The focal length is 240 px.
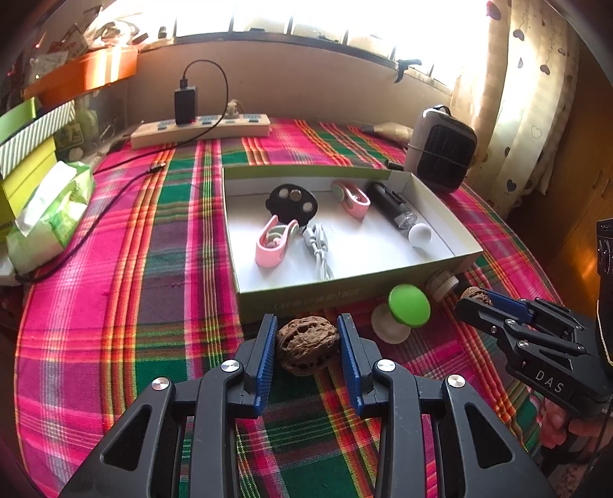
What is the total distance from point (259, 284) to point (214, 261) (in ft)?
0.141

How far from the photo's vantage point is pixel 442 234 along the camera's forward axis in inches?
9.85

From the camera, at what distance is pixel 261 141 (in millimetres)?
350

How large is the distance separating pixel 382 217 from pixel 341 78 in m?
0.456

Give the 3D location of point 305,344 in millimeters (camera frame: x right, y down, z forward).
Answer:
(0, 37, 99)

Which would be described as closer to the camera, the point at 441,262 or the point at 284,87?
the point at 441,262

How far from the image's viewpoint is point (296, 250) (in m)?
0.197

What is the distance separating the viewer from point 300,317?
0.519ft

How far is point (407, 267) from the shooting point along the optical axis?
155 millimetres

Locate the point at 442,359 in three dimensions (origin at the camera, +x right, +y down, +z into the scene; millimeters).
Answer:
(106, 77, 150)

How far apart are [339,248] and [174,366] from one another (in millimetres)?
161

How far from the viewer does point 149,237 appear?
7.04 inches

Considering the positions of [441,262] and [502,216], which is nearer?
[441,262]

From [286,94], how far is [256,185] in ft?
1.334

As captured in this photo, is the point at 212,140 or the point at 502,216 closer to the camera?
the point at 212,140

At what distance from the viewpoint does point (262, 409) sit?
69 millimetres

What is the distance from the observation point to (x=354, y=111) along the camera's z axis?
532mm

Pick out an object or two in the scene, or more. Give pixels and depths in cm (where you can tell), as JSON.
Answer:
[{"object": "white cable", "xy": [317, 245]}, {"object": "walnut", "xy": [306, 344], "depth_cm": 9.9}, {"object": "black disc", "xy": [292, 202], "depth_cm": 21.1}, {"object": "black tube", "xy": [394, 208], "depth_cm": 24.1}, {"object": "plaid tablecloth", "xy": [114, 306], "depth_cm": 13.0}, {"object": "open box", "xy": [345, 285], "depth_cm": 14.4}]
